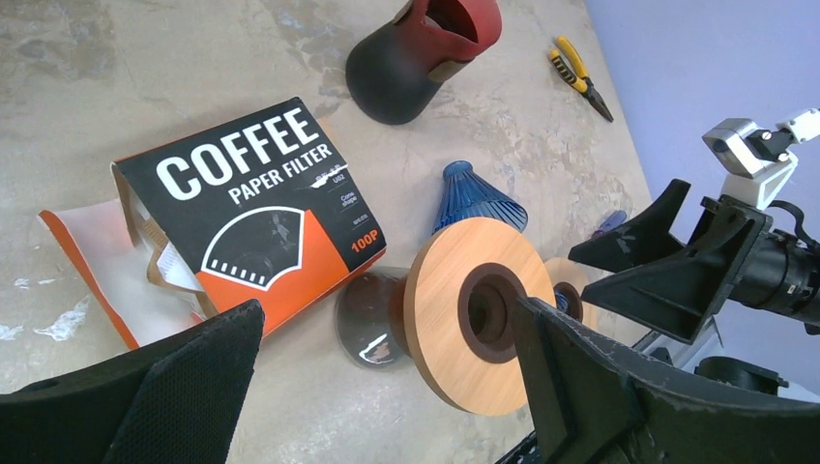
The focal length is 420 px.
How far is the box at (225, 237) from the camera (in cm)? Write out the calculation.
Physical size ≈ 13.0 cm
Endpoints: (164, 146), (282, 323)
Size in pixels = √((282 - 164)² + (323 - 146)²) = 213 px
Distance from the camera = focal length × physical size / size in pixels = 420 × 13.0 / 213 = 25.6 cm
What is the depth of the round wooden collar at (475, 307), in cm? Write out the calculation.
Physical size ≈ 11.6 cm
Endpoints: (448, 403), (500, 221)
Size in pixels = √((500 - 448)² + (403 - 221)²) = 189 px
Distance from the camera = focal length × physical size / size in pixels = 420 × 11.6 / 189 = 25.8 cm
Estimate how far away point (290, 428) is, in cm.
30.7
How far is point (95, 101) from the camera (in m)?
0.278
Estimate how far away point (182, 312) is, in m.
0.277
